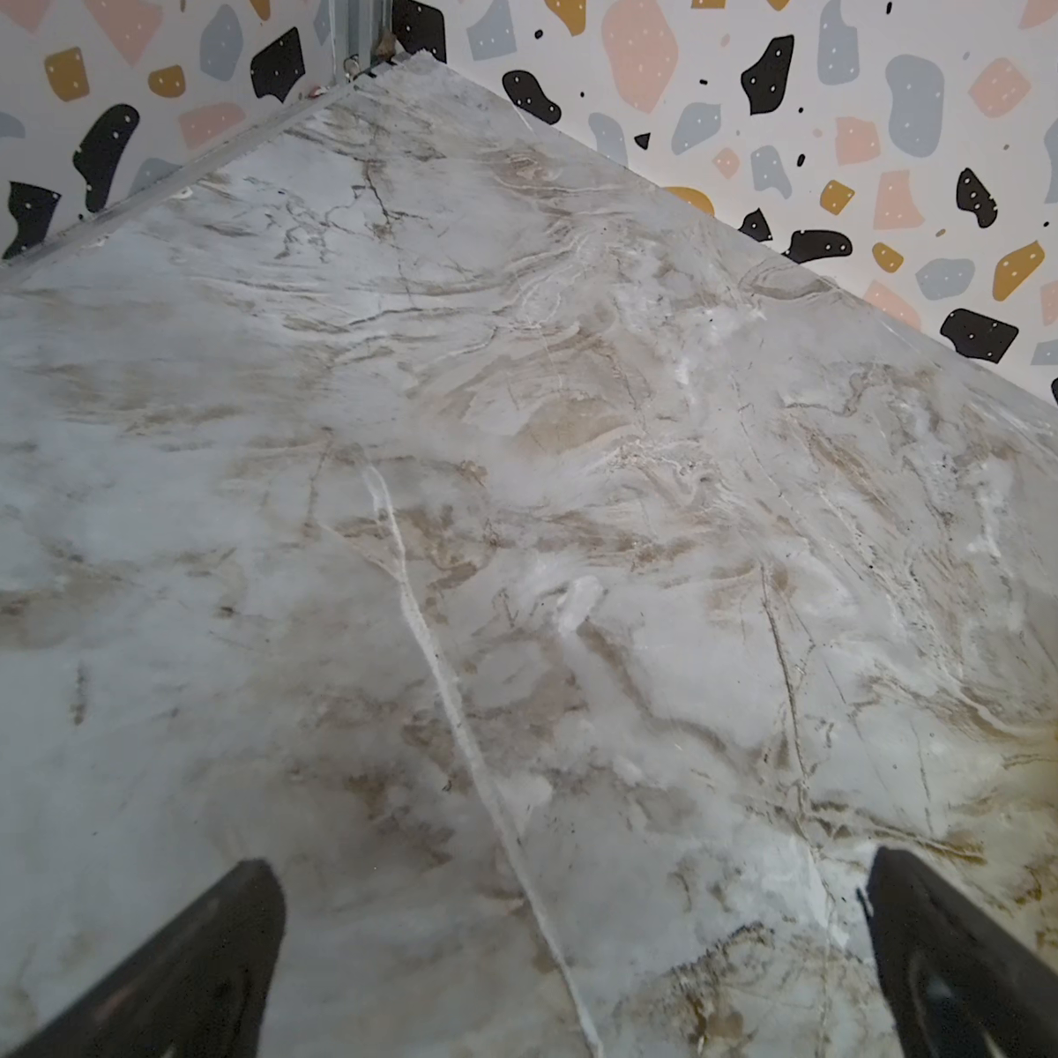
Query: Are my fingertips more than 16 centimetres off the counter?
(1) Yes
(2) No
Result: 2
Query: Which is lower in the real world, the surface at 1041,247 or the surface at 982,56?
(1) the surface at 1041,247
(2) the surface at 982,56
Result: 1
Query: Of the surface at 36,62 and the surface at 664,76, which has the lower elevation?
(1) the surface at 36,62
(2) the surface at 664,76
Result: 1
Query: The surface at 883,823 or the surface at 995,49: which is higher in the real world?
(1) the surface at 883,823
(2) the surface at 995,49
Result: 2
